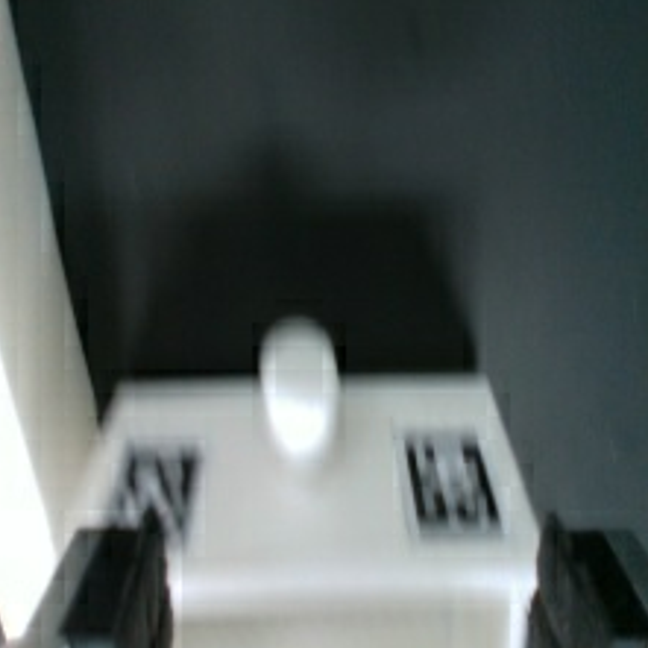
<question>What depth does the camera see pixel (127, 432) at?</question>
<answer>About 5.4 inches</answer>
<question>What depth would a depth sensor at the camera report for pixel (294, 71)?</question>
<answer>About 4.8 inches</answer>
<question>Based on this photo, what's the distance between pixel (186, 353) and pixel (156, 324)?</question>
<answer>About 0.4 inches</answer>
<question>Could you estimate how far pixel (156, 324) is from the camera?</question>
<answer>About 5.5 inches</answer>
<question>i need the depth for pixel (186, 353)</question>
<answer>About 5.6 inches</answer>
<question>How far does the camera sit from pixel (611, 367)?</question>
<answer>About 5.7 inches</answer>
